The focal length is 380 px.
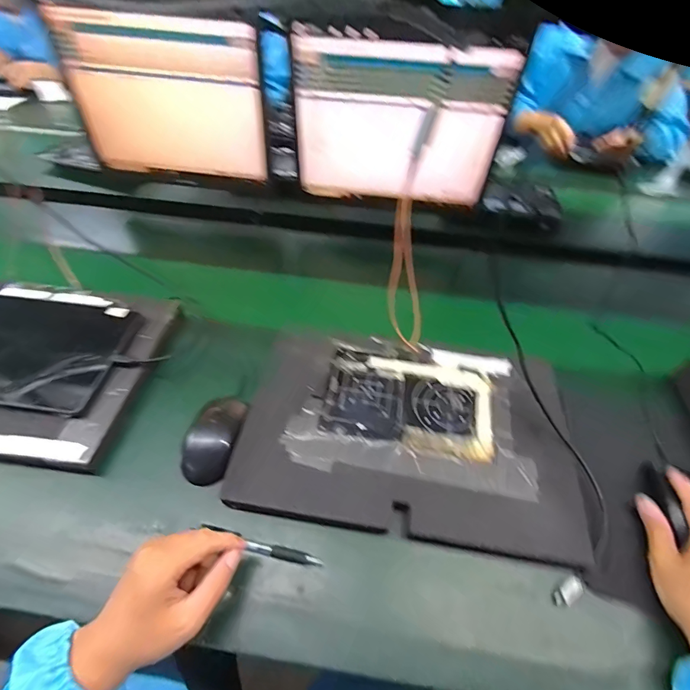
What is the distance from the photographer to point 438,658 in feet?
1.19

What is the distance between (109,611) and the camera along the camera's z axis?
31.0cm

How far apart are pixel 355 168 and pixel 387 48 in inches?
7.39

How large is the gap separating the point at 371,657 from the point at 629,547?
11.59 inches

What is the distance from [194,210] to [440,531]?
79.4 centimetres

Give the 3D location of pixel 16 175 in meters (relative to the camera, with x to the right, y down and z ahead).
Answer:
(-0.958, -0.494, 1.109)

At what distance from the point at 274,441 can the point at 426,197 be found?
54.4 centimetres

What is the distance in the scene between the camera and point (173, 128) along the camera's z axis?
830mm

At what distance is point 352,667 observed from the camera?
13.98 inches

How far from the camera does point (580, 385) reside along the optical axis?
1.668 feet

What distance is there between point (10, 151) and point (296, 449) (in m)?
1.27

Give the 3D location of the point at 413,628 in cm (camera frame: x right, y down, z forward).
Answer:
(6.8, 28.0, 37.6)

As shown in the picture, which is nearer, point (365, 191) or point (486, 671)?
point (486, 671)

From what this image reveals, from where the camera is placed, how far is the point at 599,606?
369 millimetres

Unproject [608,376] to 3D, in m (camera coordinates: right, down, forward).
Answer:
(0.347, 0.041, 0.500)

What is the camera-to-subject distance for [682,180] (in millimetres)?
1077

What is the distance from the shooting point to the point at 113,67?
660mm

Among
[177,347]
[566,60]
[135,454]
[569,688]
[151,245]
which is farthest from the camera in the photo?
[566,60]

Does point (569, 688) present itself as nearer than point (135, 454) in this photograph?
Yes

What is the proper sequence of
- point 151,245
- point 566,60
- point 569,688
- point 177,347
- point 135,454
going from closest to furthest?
1. point 569,688
2. point 135,454
3. point 177,347
4. point 151,245
5. point 566,60

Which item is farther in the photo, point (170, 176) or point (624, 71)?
point (624, 71)

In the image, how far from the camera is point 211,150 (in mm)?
918

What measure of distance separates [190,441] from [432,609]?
0.31 meters
